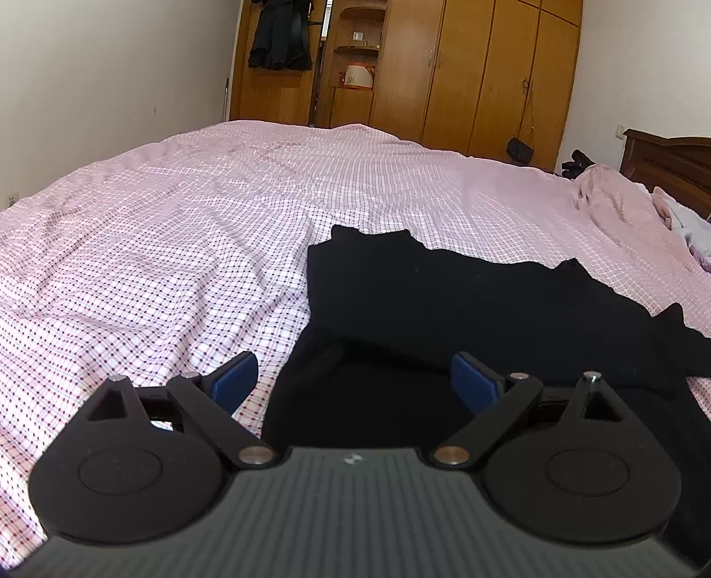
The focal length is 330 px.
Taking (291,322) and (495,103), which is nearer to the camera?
(291,322)

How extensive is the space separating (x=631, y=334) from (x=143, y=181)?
763 mm

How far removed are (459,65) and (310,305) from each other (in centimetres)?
275.1

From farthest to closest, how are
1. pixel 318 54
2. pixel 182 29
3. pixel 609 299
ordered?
1. pixel 318 54
2. pixel 182 29
3. pixel 609 299

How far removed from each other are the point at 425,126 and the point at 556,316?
255.8cm

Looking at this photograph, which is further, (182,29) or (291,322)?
(182,29)

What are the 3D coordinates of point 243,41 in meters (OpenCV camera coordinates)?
(-1.179, -2.590, 2.777)

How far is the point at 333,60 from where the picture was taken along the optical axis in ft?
8.824

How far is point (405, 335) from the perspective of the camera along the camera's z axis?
0.247 metres

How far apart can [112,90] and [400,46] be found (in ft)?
7.163

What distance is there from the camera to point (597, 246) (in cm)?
51.9

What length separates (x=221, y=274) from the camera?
0.978 feet

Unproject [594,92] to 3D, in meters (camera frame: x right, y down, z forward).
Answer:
(1.960, -1.500, 1.798)

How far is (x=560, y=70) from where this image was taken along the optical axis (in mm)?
2040

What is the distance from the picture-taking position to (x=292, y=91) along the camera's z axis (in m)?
2.894

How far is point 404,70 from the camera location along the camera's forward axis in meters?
2.268

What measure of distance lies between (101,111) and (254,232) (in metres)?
2.121

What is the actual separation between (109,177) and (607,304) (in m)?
0.837

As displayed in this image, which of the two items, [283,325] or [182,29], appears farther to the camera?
[182,29]

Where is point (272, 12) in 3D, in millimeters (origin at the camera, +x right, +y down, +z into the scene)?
(-775, -2588, 2371)

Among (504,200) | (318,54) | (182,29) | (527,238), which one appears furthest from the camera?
(318,54)

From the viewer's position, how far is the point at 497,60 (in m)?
2.114

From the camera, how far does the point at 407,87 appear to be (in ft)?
7.656
